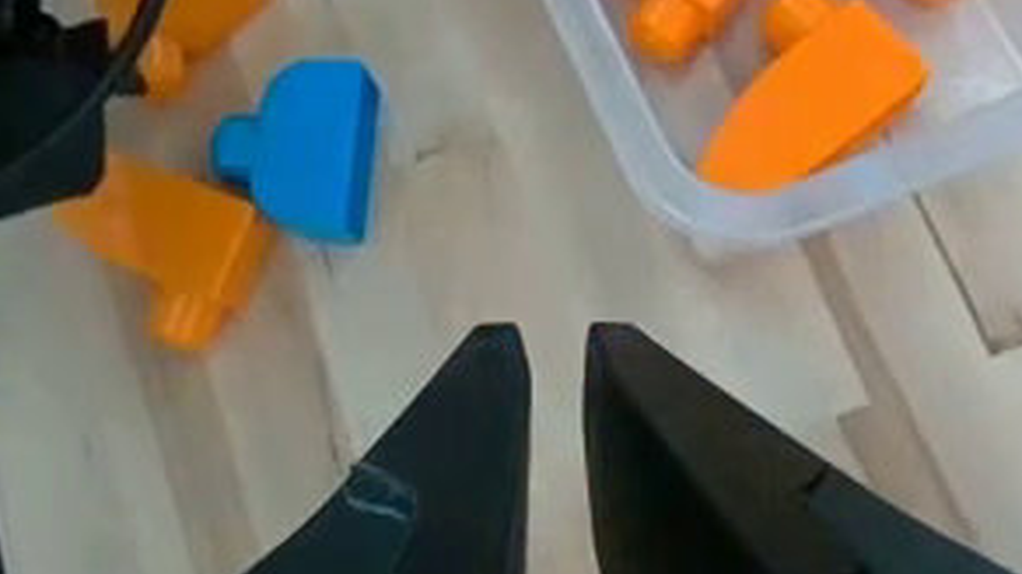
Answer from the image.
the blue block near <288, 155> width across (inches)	2.4
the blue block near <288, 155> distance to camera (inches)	16.4
